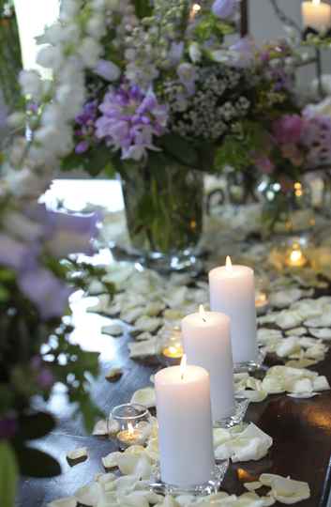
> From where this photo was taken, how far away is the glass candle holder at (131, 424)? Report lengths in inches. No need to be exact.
~78 inches
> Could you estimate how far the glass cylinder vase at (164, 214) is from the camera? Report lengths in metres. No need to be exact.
~2.73 metres
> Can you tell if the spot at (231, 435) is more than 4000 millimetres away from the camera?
No
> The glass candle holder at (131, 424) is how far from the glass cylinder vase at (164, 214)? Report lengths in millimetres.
~799 millimetres
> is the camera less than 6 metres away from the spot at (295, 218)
Yes
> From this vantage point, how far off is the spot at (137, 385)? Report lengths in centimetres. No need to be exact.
~220 centimetres
